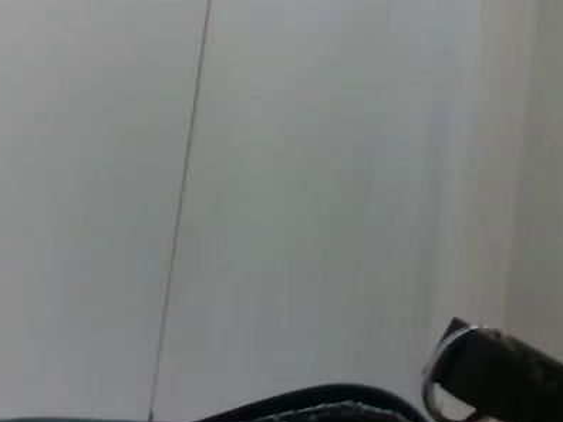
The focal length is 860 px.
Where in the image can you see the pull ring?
(452,387)

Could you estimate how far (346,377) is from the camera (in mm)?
982

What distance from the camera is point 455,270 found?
1.336 m

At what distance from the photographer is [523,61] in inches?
64.81

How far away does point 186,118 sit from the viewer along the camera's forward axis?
2.188ft

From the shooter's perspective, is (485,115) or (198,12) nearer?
(198,12)

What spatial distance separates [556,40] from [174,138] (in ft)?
4.140

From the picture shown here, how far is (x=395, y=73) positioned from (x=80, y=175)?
0.578m

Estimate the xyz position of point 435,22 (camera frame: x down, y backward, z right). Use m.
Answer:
(-0.252, -1.170, 0.204)

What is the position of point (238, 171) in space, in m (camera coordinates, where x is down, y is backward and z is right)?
(-0.034, -0.742, -0.037)

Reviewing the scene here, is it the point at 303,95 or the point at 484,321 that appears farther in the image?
the point at 484,321

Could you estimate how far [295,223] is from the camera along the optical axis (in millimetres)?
844

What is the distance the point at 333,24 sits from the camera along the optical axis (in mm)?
890

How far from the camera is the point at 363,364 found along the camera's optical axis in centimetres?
102.5

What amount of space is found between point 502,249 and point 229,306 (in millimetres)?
961

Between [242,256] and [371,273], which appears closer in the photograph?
[242,256]

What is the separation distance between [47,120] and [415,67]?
672 mm

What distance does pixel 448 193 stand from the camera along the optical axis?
127.7cm
